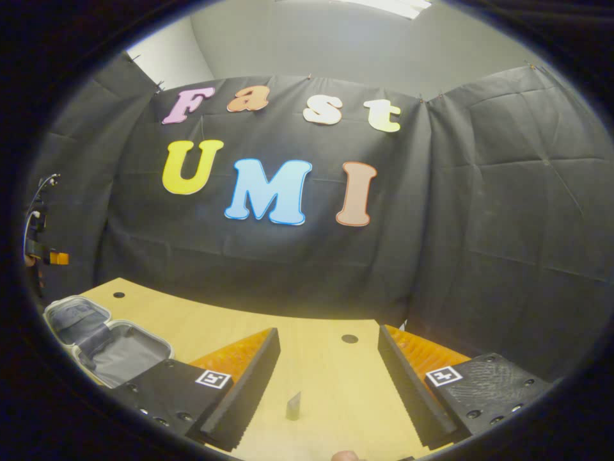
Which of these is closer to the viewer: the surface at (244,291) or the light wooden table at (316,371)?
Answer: The light wooden table at (316,371), I think.
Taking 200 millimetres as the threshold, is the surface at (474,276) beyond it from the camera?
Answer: Yep.
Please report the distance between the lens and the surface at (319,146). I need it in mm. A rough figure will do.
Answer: Estimated at 776 millimetres.
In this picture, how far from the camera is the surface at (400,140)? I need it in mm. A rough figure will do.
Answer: Depth: 776 millimetres.
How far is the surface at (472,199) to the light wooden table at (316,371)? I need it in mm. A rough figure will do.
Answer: ~781 millimetres
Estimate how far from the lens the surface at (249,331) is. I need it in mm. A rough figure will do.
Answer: About 525 millimetres.
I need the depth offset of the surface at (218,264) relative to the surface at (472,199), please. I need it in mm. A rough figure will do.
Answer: The surface at (218,264) sits 214 millimetres further back.
